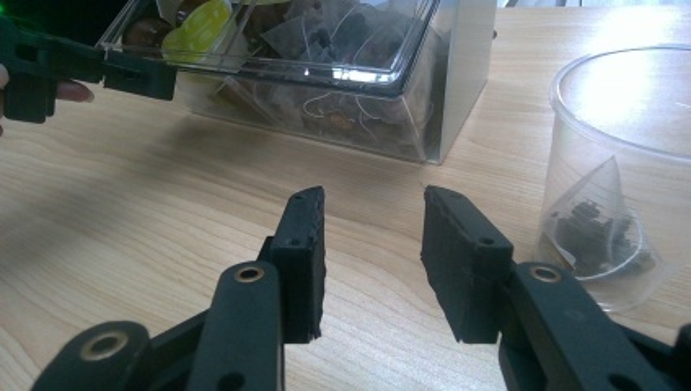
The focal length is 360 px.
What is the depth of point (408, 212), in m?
0.22
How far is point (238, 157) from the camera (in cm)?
28.8
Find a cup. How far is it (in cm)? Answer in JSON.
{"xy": [615, 215], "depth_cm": 12.1}
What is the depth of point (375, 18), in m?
0.24
